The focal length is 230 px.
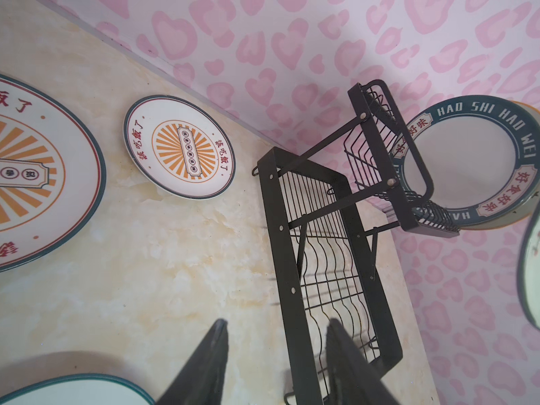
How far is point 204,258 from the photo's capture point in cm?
33.5

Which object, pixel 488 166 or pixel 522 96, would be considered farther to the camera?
pixel 522 96

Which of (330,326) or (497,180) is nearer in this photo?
(330,326)

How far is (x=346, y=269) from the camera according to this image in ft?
1.837

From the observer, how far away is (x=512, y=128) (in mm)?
332

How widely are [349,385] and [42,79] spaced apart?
43.0cm

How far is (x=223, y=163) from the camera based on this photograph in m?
0.421

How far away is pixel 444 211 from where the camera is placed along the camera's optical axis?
0.364 metres

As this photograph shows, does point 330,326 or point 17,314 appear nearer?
point 330,326

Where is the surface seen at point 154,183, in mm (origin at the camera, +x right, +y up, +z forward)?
(-157, 24, 311)

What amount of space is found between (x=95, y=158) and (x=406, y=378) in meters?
0.786

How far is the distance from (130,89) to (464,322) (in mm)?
1026

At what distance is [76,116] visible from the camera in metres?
0.277

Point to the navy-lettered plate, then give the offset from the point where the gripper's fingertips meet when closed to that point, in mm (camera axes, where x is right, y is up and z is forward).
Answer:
(465, 158), offset (332, 122, 283)

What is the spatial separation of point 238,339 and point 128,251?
185 mm

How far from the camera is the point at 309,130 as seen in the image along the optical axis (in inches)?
22.96

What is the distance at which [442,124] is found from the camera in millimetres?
396

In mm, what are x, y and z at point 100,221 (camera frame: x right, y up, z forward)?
(-199, -21, 271)
